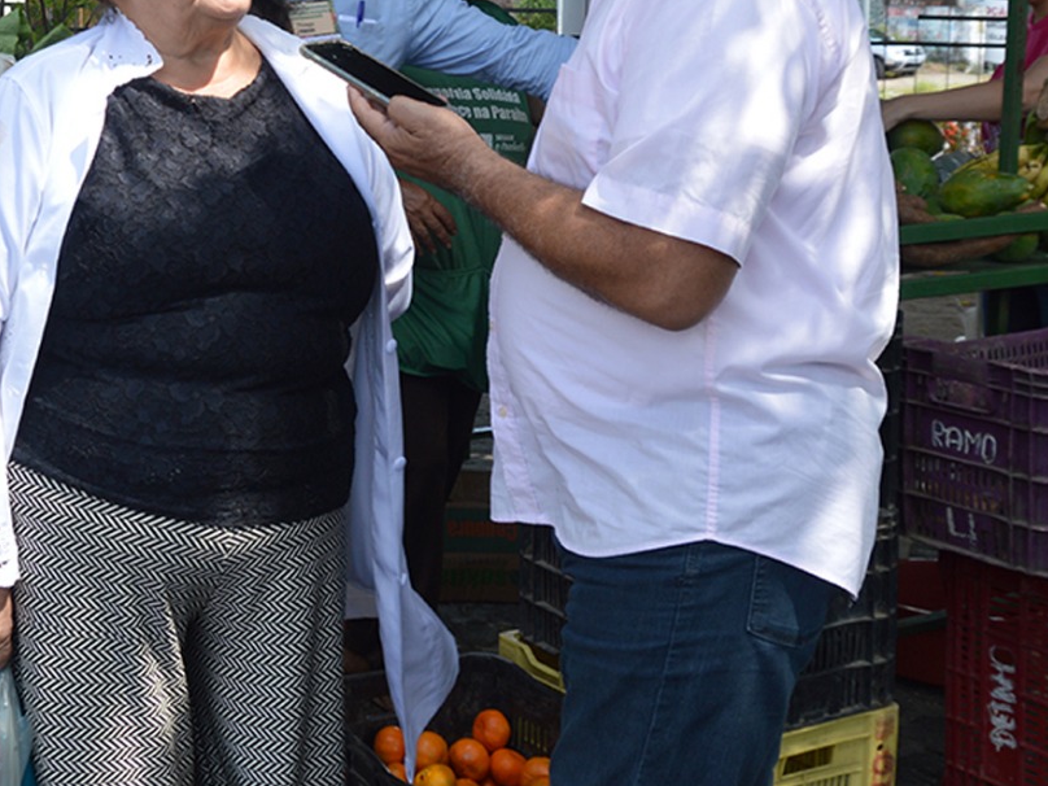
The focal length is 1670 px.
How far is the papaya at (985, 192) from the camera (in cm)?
388.1
